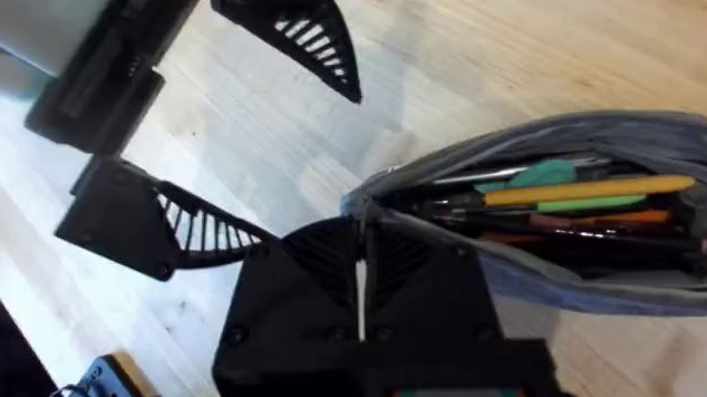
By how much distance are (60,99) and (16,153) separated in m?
0.403

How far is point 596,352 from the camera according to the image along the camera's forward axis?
0.269 meters

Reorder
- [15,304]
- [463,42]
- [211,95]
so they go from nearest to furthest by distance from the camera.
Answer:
[463,42], [211,95], [15,304]

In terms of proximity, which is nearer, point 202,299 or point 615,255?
point 615,255

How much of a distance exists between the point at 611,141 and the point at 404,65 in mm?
171

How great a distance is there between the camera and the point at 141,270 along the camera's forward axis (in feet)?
0.630

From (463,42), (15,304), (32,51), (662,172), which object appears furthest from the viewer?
(15,304)

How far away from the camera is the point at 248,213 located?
0.366 m

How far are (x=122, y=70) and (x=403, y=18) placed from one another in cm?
23.5

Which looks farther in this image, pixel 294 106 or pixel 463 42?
pixel 294 106

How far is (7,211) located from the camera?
0.464m

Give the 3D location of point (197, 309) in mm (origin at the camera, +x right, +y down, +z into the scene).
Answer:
(-140, 100, 371)

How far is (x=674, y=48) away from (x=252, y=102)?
0.330 m

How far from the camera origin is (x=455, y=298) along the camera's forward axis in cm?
12.4

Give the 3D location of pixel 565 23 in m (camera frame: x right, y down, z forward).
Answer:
(0.158, -0.130, 0.299)

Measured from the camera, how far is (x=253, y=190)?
1.204 ft

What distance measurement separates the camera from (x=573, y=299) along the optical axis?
215mm

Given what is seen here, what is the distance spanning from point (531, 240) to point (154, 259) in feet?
0.672

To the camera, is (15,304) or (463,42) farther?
(15,304)

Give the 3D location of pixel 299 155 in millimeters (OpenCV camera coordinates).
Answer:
(-47, -38, 357)

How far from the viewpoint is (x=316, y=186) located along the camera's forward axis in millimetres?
348

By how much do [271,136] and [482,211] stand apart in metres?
0.209

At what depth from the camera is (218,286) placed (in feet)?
1.203
